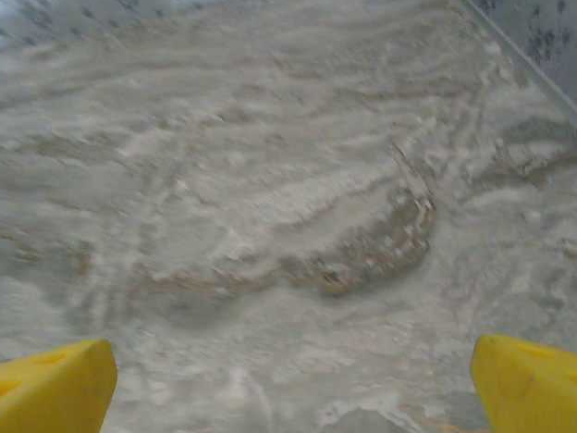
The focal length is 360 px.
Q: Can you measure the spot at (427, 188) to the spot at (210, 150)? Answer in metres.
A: About 0.182 m.
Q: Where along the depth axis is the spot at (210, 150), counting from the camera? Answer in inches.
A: About 12.4 in.
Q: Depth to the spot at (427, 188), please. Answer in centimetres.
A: About 26.4 cm.
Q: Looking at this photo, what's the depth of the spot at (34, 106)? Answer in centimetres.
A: About 38.9 cm.
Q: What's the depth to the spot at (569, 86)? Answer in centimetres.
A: About 34.2 cm.
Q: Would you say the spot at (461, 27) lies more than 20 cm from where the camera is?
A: Yes.
